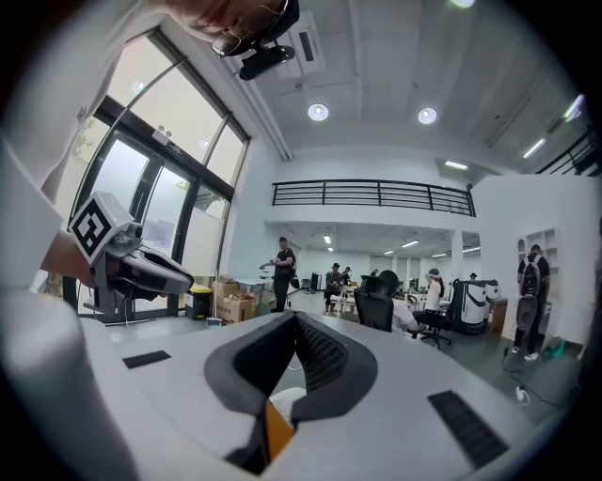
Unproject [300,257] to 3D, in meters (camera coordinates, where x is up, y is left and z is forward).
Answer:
(-0.966, -0.082, 7.878)

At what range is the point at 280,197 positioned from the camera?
13.401 feet

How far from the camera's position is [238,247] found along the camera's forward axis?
2994 mm

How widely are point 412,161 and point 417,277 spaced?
19.448 ft

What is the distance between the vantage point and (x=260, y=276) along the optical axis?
3809 mm

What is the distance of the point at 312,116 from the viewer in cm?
285.6

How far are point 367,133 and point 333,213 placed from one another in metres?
2.959

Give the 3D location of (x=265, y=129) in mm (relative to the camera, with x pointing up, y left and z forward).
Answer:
(3016, 898, 3193)

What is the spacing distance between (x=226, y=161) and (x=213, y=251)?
6.787ft

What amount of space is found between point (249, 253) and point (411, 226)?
4.053 metres

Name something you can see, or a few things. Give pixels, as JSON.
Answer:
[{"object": "orange pillow", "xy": [277, 429]}]

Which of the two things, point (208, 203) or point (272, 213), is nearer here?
point (208, 203)

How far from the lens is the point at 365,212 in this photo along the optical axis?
324.1 cm

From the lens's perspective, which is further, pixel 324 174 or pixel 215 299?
pixel 324 174

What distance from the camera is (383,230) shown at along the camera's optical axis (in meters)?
3.616

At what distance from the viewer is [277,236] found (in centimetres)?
473.8

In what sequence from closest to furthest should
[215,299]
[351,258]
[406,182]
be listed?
1. [215,299]
2. [406,182]
3. [351,258]

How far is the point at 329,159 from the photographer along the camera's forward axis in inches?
153.85
